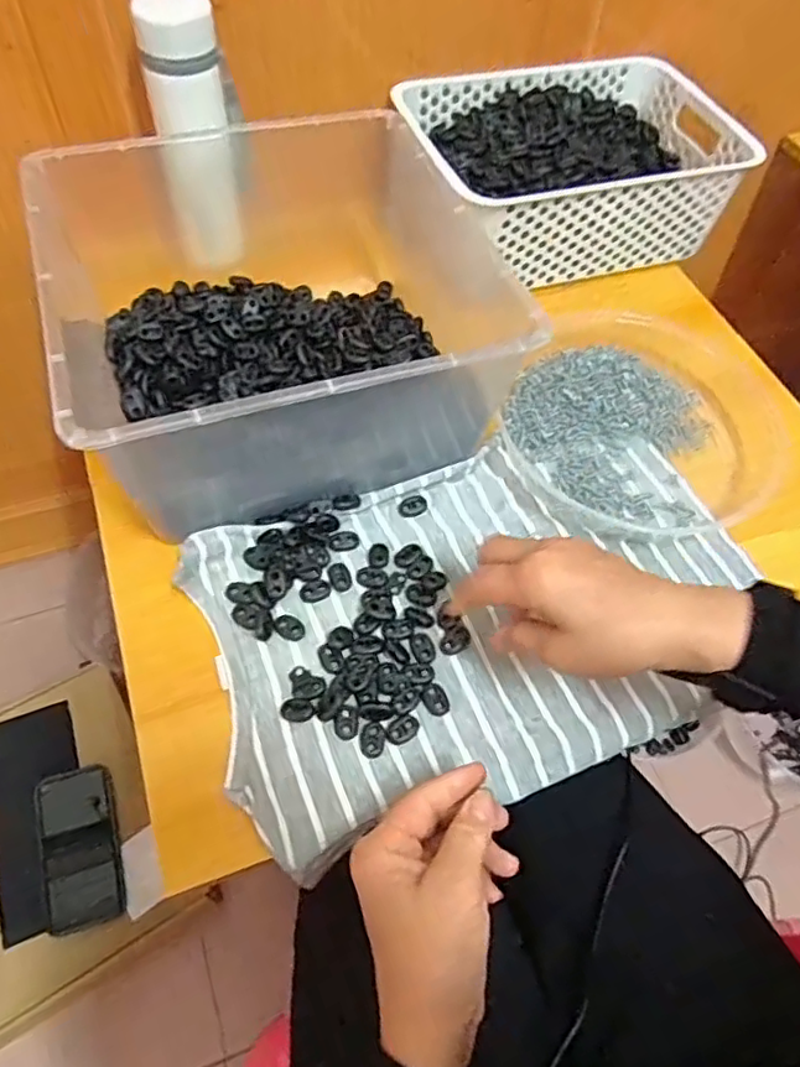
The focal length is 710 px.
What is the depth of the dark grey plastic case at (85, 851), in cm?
80.3
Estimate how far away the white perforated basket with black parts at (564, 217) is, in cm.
70.2
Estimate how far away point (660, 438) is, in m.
0.572
